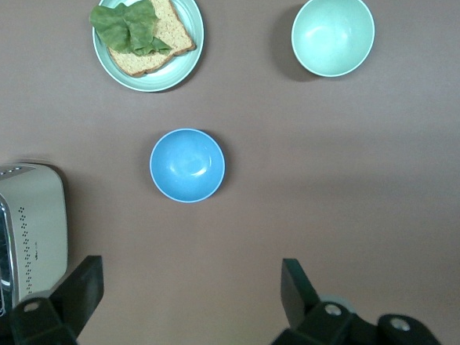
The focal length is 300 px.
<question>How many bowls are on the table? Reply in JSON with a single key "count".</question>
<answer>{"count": 2}</answer>
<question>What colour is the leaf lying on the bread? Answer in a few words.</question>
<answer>dark green</answer>
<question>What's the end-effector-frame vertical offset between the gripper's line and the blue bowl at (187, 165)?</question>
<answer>Offset is 1.4 centimetres up.</answer>
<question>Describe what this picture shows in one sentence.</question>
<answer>A gripper's two black fingers reach over a greyish-brown surface holding a blue bowl, a mint-green bowl, a mint-green plate with bread and a green leaf on it, and a pale toaster at the left edge.</answer>
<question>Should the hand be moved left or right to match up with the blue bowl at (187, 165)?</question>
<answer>Left, I think.</answer>
